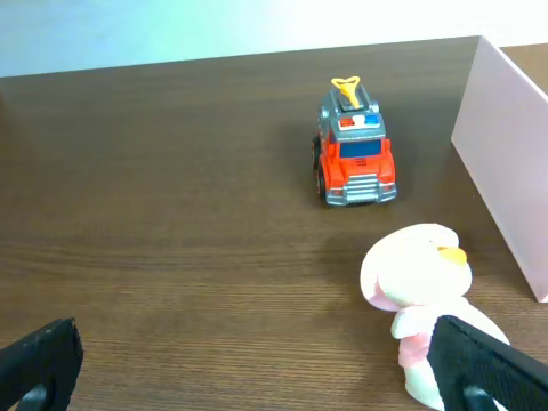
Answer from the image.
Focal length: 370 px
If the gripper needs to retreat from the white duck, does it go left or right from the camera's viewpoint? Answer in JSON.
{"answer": "left"}

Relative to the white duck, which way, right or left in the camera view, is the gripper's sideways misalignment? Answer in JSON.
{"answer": "left"}

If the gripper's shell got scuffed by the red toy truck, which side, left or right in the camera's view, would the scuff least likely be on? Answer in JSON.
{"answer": "left"}

